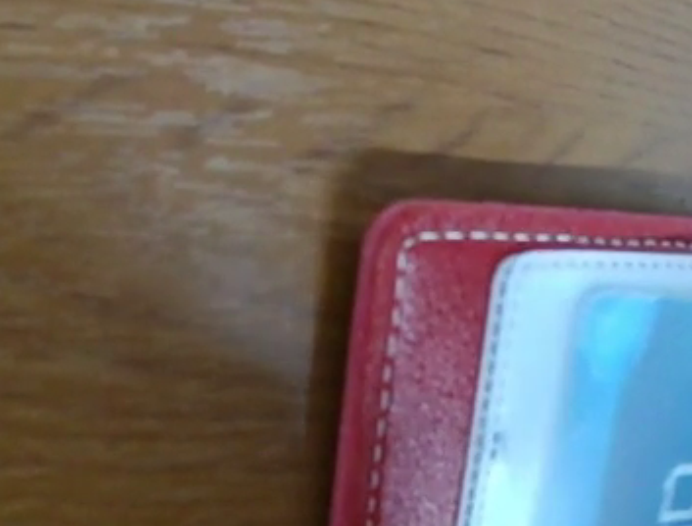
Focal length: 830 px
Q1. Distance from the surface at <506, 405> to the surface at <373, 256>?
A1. 2.2 cm

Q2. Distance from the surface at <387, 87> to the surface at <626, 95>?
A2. 3.4 cm

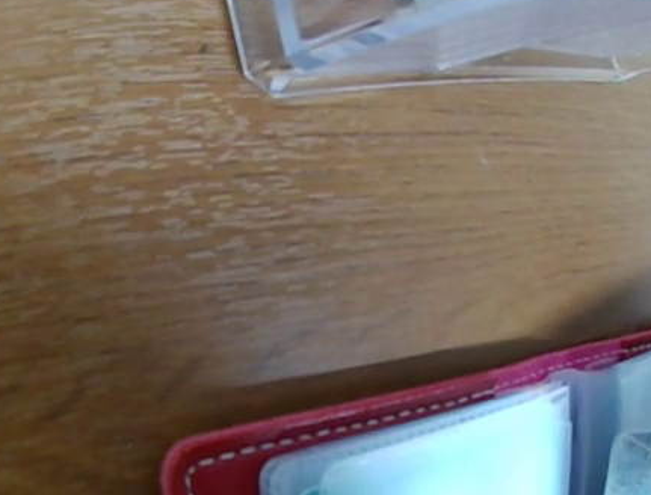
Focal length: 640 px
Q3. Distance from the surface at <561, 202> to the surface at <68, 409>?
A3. 9.6 cm

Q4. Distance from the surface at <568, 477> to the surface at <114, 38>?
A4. 11.1 cm

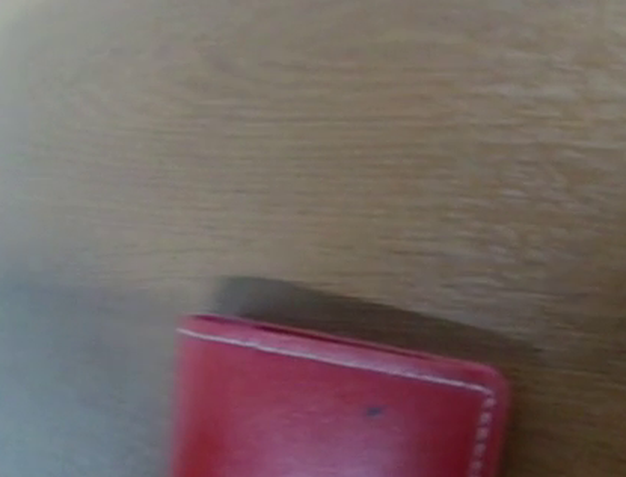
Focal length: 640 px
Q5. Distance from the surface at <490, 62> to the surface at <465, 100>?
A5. 1.0 cm

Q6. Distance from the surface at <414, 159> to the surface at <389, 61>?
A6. 2.4 cm

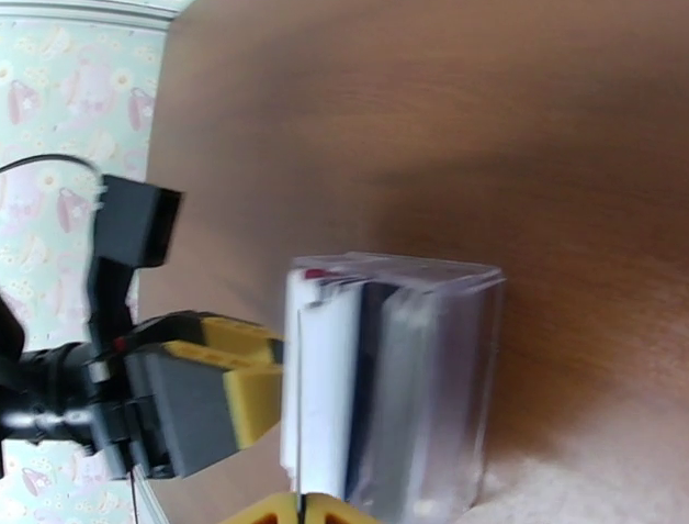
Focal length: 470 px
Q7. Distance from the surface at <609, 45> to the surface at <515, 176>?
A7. 6.6 cm

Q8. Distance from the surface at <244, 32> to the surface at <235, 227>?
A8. 17.0 cm

